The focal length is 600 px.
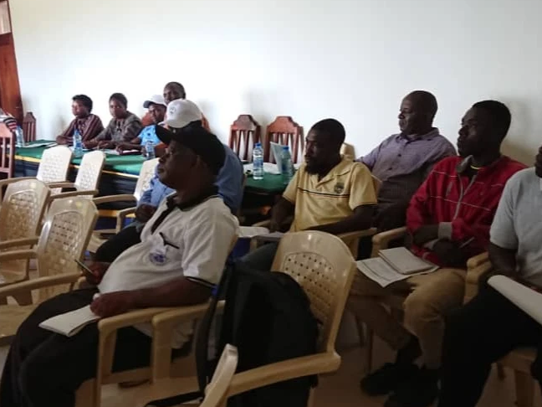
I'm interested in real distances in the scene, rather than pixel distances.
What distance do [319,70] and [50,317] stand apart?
297 centimetres

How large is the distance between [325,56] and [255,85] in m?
0.75

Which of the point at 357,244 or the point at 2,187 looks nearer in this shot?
the point at 357,244

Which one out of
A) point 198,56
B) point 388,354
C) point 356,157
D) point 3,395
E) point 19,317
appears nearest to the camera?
point 3,395

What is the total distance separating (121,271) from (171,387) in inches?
17.3

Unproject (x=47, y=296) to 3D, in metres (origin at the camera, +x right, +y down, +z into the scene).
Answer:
(-0.88, 0.36, 2.35)

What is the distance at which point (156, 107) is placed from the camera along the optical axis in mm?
4918

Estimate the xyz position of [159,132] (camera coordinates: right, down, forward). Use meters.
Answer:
(-0.37, -0.23, 1.96)

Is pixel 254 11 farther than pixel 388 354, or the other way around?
pixel 254 11

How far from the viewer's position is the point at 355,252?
2.80 m

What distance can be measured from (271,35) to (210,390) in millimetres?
3970

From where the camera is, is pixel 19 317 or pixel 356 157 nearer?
pixel 19 317

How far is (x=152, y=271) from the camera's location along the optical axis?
1.86 meters

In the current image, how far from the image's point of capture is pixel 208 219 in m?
1.80

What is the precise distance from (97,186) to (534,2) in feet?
9.51

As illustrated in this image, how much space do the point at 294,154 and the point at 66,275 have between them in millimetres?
2601

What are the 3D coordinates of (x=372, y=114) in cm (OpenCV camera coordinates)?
(68, -59, 402)

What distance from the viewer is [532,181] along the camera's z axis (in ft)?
6.65

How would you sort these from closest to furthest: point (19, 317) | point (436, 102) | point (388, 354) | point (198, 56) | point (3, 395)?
point (3, 395) < point (19, 317) < point (388, 354) < point (436, 102) < point (198, 56)

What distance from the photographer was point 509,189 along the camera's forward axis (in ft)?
6.81

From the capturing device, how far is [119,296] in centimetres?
174

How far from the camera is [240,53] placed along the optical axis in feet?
15.8

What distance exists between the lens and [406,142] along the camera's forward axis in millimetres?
3212
